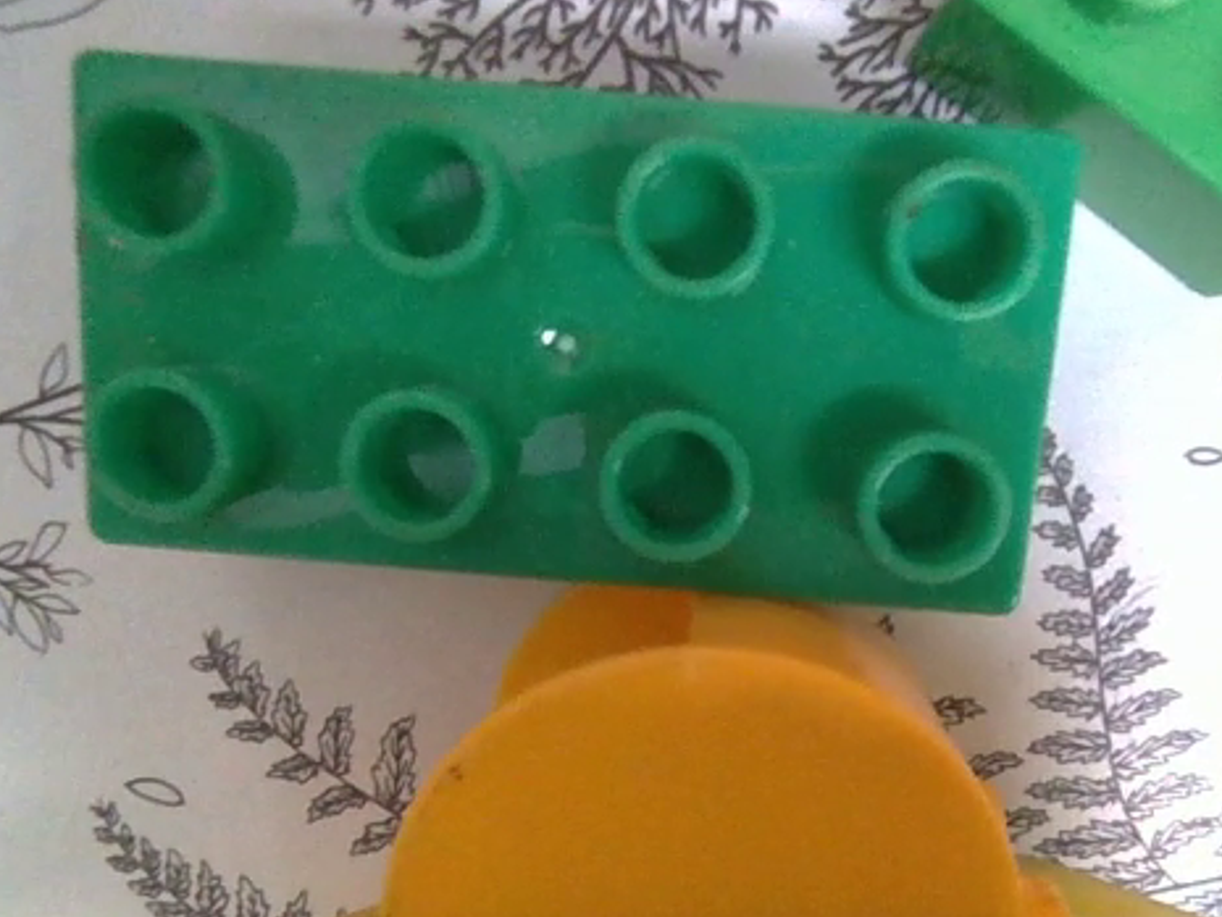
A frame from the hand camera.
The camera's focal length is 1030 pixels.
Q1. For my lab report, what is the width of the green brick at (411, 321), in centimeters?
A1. Roughly 3 cm

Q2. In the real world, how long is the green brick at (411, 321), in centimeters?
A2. Roughly 6 cm

